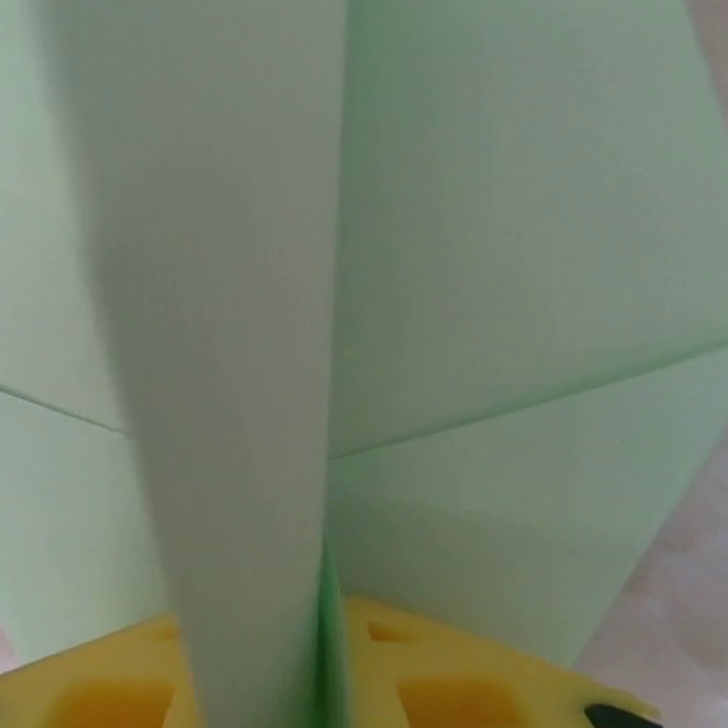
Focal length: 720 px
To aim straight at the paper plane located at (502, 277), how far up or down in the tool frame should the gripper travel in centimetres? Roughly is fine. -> It's 5cm up.
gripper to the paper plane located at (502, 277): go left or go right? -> Right for the paper plane located at (502, 277).
